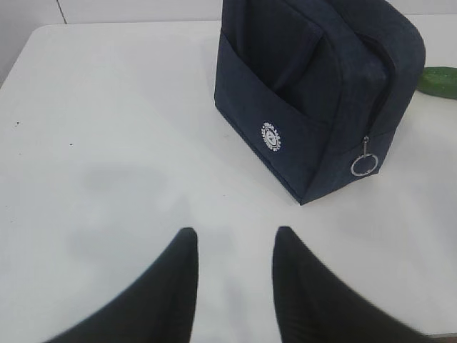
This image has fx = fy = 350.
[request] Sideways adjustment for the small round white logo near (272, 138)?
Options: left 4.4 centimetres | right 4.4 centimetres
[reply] right 4.4 centimetres
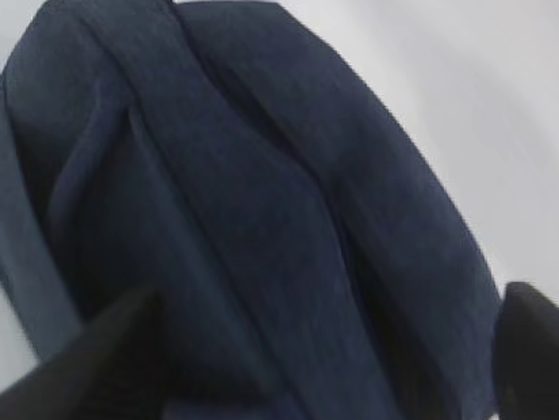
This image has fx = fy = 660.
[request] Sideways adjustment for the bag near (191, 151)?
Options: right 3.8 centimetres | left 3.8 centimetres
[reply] left 3.8 centimetres
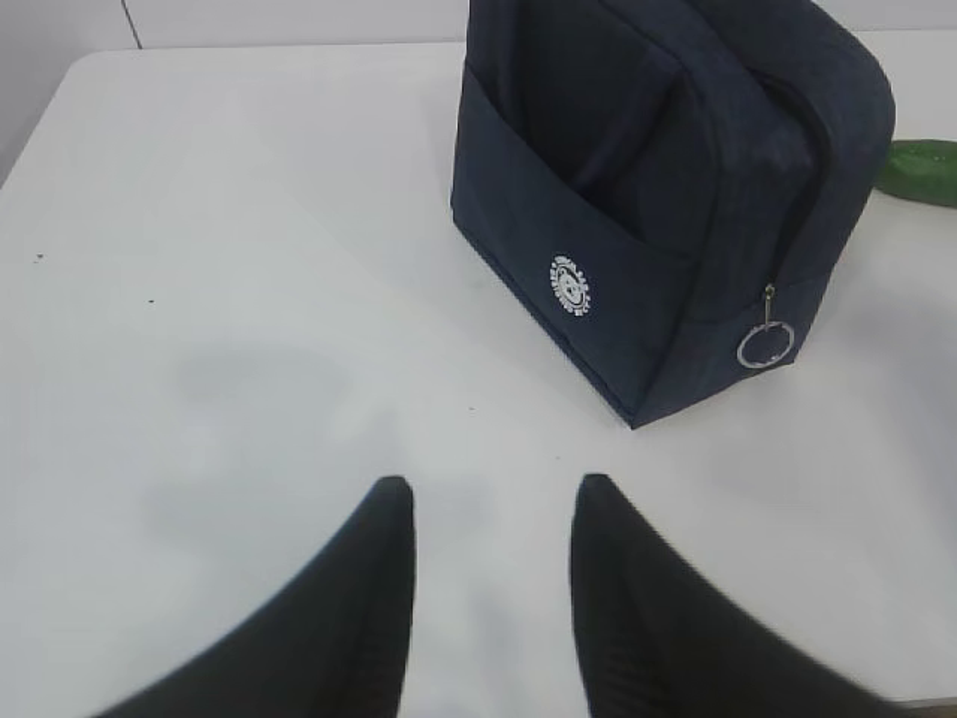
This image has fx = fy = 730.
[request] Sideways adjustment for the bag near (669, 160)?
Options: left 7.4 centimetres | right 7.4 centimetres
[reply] right 7.4 centimetres
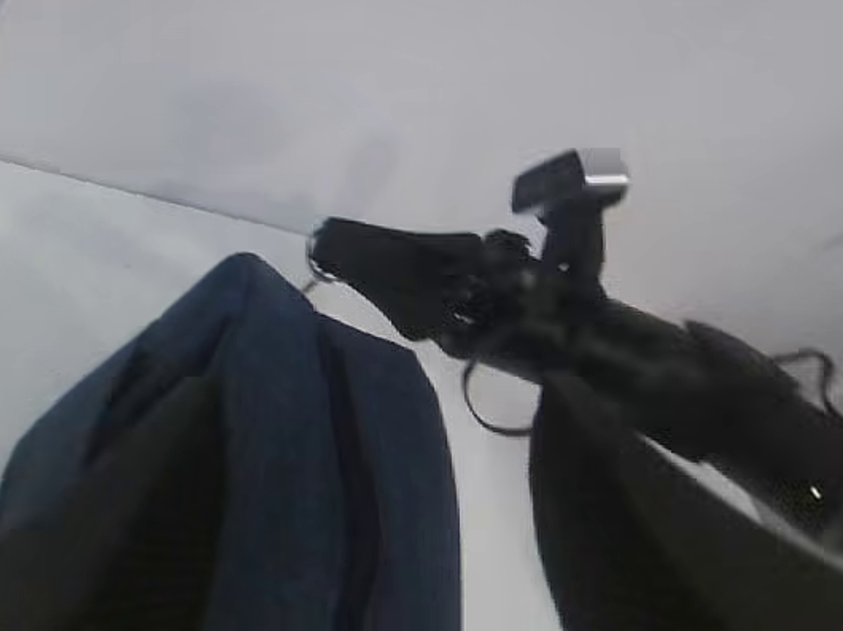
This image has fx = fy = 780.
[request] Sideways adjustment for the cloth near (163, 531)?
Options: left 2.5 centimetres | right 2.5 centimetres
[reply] left 2.5 centimetres
